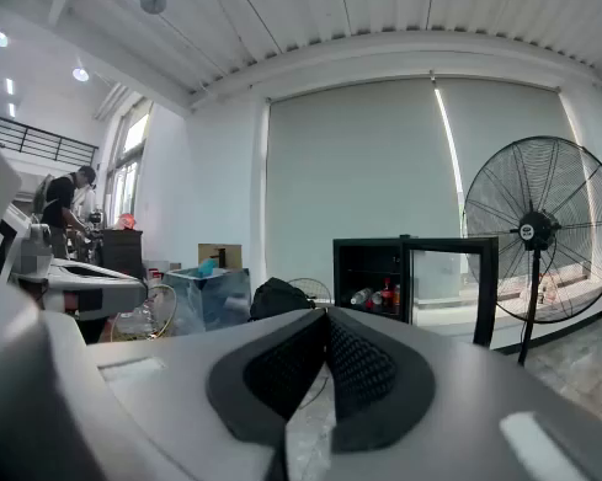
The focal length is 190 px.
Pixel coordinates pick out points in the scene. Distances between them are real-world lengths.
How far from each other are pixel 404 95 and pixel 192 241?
9.215ft

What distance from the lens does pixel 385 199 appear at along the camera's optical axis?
1485mm

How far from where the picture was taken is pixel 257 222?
1878mm

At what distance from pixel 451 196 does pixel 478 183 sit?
71.2cm

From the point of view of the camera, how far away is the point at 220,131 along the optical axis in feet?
6.218

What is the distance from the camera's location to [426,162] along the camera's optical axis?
1.323 m

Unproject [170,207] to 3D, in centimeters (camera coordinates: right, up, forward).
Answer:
(-174.5, 39.8, 223.1)

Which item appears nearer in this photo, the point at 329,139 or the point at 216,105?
the point at 329,139

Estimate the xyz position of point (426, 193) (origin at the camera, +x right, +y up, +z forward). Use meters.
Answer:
(1.080, 0.389, 1.344)

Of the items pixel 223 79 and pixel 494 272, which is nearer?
pixel 494 272

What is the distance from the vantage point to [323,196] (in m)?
1.702

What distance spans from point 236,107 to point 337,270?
6.928 feet

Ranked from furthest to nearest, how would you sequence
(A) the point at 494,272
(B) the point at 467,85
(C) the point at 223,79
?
(C) the point at 223,79 → (B) the point at 467,85 → (A) the point at 494,272

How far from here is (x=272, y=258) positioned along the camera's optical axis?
1931 mm

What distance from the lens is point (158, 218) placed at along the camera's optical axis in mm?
2342

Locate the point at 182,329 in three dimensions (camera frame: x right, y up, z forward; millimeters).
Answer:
(-930, -703, 1310)

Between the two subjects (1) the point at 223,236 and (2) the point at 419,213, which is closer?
(2) the point at 419,213

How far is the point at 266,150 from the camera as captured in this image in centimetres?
193.3

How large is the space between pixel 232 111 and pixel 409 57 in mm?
2045

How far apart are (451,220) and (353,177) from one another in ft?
3.140

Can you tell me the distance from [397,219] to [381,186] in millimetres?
330

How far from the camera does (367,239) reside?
904 mm

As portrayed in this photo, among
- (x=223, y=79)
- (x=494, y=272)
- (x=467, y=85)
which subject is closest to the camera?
(x=494, y=272)
